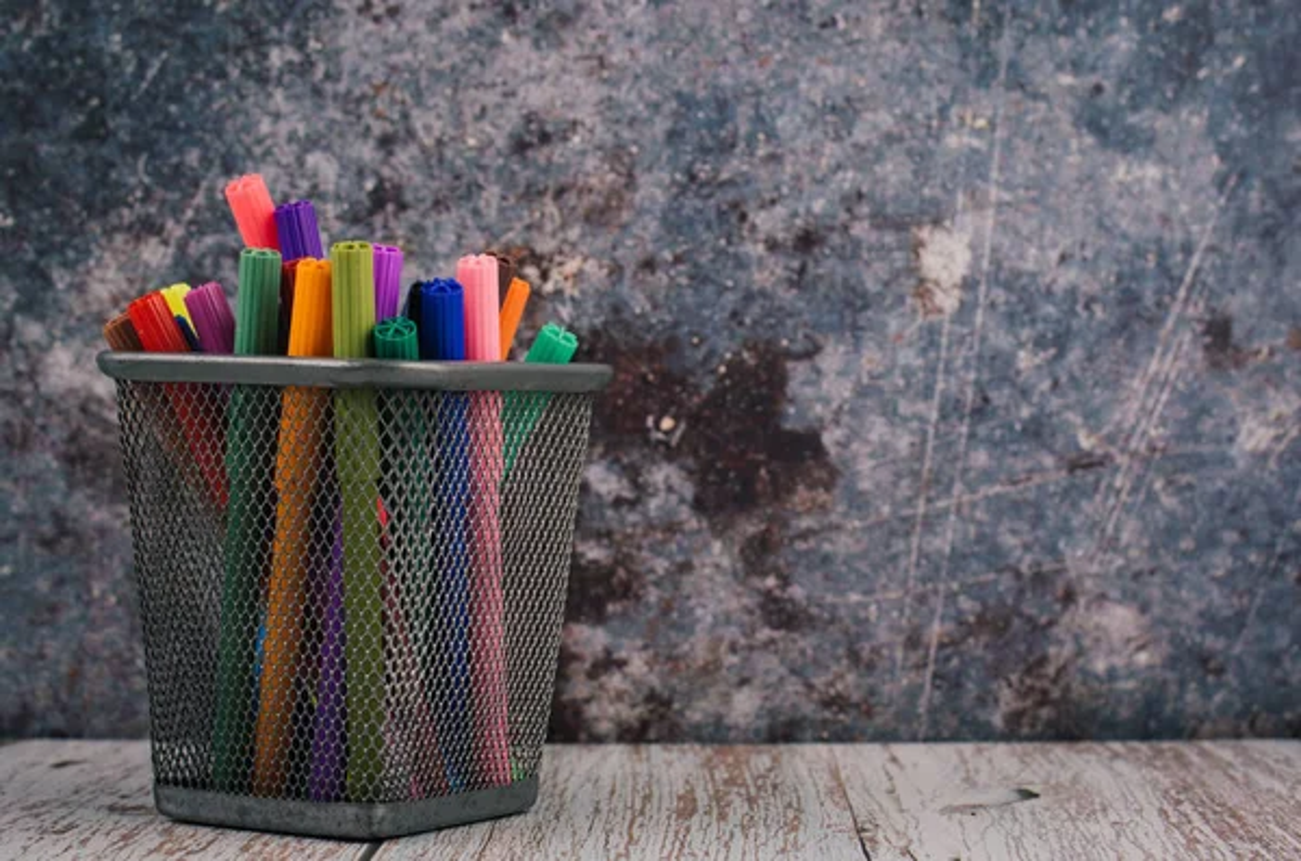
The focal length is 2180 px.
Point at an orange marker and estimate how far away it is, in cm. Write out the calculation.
Pixel: (293, 528)
Edges: (267, 792), (315, 263)
Span in the image = √((315 - 267)² + (792 - 263)²) = 531 px
Real span ≈ 11.2 cm
Depth = focal length · real span / span in the image = 2180 · 11.2 / 531 = 46.0 cm
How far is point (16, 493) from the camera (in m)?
0.553
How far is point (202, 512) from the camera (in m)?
0.471
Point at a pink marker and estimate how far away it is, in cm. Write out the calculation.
Pixel: (486, 523)
Edges: (478, 254), (491, 784)
Span in the image = √((491 - 478)² + (784 - 254)²) = 530 px
Real span ≈ 11.4 cm
Depth = focal length · real span / span in the image = 2180 · 11.4 / 530 = 46.9 cm
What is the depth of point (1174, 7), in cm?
55.1
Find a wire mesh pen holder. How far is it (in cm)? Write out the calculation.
Pixel: (348, 584)
Edges: (335, 836), (361, 363)
Span in the image = √((361 - 335)² + (836 - 363)²) = 474 px
Real span ≈ 10.1 cm
Depth = focal length · real span / span in the image = 2180 · 10.1 / 474 = 46.5 cm
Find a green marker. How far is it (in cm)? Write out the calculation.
Pixel: (361, 521)
Edges: (352, 243), (369, 799)
Span in the image = √((369 - 352)² + (799 - 243)²) = 556 px
Real span ≈ 11.6 cm
Depth = focal length · real span / span in the image = 2180 · 11.6 / 556 = 45.5 cm
